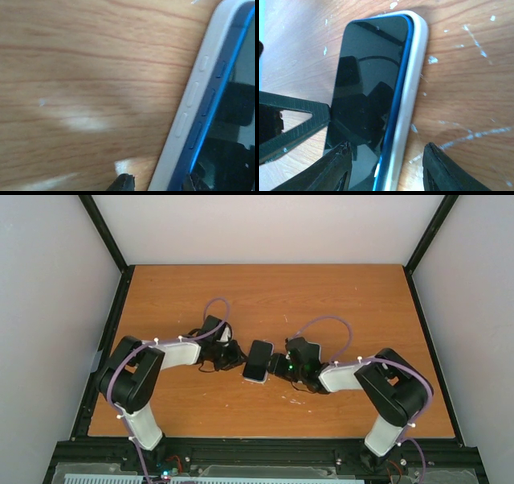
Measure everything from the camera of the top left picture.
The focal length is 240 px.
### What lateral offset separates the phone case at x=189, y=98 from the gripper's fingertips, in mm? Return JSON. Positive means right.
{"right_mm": 13}

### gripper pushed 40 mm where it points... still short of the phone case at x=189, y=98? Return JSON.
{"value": false}

